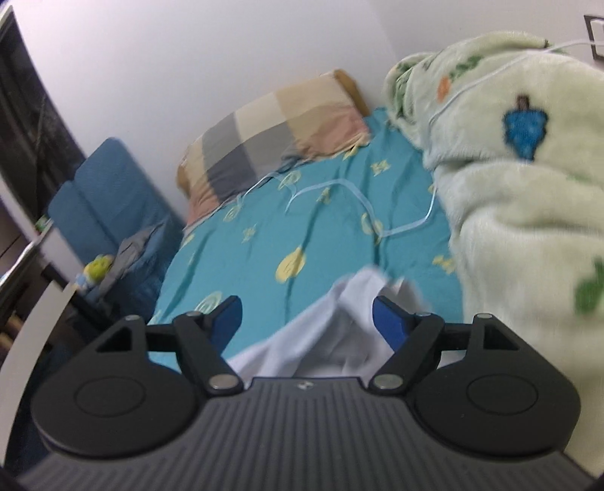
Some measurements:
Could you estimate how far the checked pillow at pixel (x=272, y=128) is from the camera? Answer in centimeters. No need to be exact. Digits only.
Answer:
92
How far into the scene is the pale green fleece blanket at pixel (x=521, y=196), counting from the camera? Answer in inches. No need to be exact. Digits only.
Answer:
6
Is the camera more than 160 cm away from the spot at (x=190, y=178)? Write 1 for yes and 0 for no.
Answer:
0
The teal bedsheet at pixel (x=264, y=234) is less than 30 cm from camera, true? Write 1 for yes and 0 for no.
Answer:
0
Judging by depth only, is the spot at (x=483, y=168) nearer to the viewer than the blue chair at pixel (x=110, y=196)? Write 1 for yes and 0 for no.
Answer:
1
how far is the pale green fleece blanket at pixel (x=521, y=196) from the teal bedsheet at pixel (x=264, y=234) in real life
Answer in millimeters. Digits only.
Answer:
534
